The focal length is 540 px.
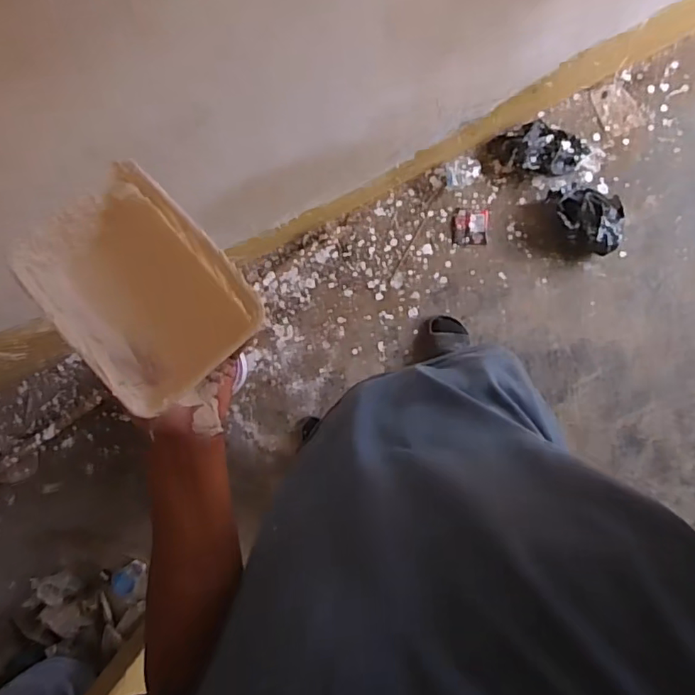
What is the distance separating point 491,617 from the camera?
0.251 metres

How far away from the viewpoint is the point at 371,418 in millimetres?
546

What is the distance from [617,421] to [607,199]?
0.563m

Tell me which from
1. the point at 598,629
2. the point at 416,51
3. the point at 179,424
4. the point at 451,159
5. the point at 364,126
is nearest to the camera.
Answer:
the point at 598,629

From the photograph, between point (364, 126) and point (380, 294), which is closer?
point (364, 126)

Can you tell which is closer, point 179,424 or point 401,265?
point 179,424

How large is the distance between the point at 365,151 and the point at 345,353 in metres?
0.574

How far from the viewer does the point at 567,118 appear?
134.2 cm

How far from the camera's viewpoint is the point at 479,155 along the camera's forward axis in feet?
4.478

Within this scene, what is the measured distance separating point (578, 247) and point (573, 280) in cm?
8.7

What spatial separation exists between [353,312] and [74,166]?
2.997 feet

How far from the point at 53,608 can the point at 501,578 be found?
154.8cm

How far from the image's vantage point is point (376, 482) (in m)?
0.417

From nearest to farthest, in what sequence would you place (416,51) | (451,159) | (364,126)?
(416,51) → (364,126) → (451,159)

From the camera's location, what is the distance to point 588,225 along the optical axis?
130.0 centimetres

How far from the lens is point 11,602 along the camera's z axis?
146.4 cm

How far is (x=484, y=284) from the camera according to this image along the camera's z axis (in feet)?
4.572

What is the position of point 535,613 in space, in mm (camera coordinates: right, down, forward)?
(85, 120, 242)

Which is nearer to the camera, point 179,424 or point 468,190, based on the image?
point 179,424

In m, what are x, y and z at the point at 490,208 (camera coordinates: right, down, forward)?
(0.365, -0.356, 1.372)

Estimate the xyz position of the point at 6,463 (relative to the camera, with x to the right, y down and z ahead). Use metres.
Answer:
(-0.922, 0.315, 1.448)

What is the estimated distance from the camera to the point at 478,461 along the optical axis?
0.395m

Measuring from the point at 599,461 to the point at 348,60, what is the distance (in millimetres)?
1176
